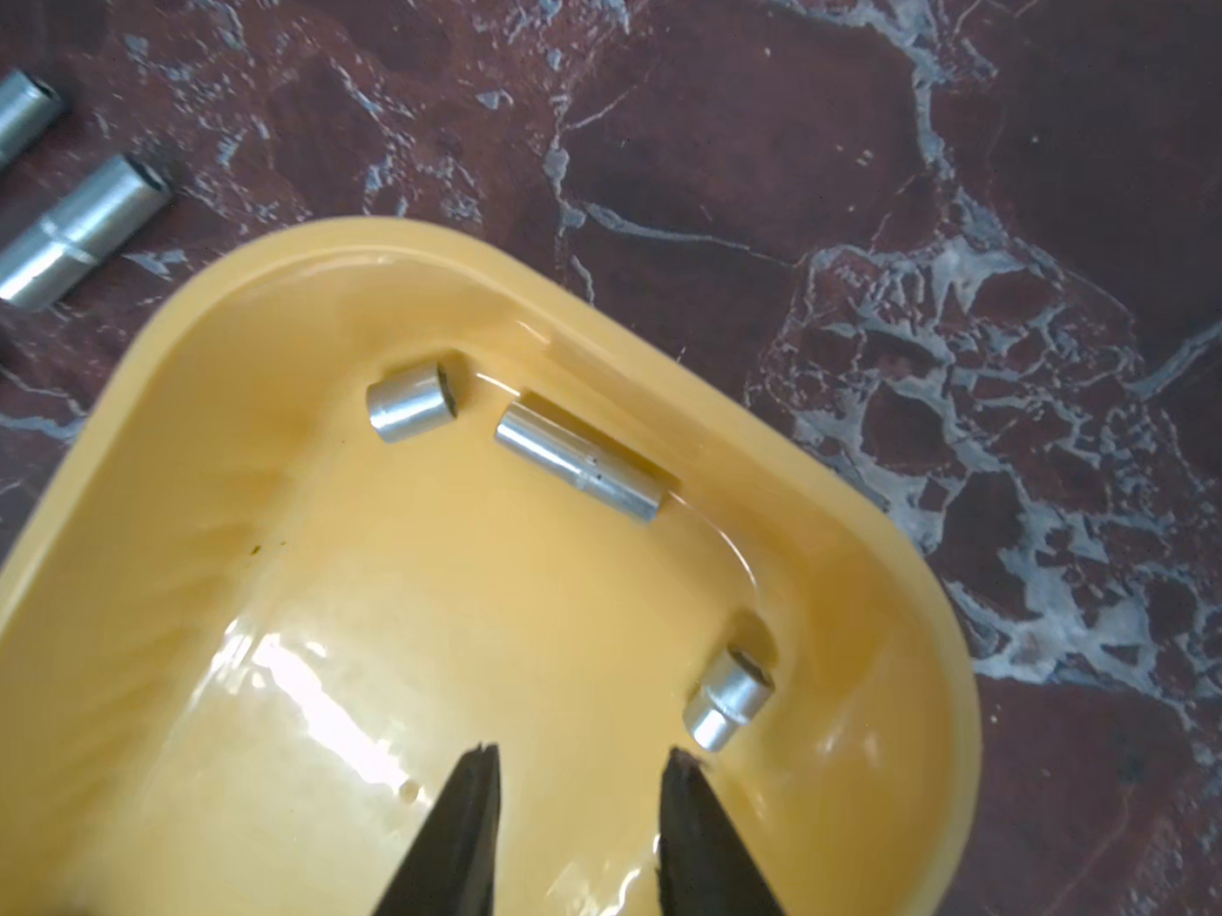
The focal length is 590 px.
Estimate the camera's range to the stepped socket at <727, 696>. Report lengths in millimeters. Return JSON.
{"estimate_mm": 151}
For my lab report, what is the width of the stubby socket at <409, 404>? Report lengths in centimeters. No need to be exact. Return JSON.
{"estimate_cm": 2}
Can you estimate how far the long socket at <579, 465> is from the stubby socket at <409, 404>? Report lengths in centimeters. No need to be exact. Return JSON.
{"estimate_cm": 5}
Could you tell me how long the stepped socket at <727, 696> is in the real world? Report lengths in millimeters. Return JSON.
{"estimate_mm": 24}
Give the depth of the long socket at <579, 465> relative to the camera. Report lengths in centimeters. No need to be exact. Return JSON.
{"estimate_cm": 15}
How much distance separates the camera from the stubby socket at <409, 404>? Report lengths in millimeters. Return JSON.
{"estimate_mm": 151}
